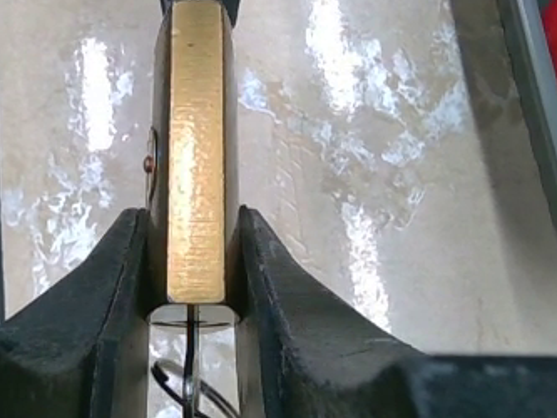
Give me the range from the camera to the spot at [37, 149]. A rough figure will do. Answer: 34 cm
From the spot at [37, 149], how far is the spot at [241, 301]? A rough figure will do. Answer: 26 cm
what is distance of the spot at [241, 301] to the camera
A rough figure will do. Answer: 12 cm
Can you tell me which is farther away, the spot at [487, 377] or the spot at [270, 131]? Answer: the spot at [270, 131]
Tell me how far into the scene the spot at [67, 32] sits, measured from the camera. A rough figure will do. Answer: 35 cm
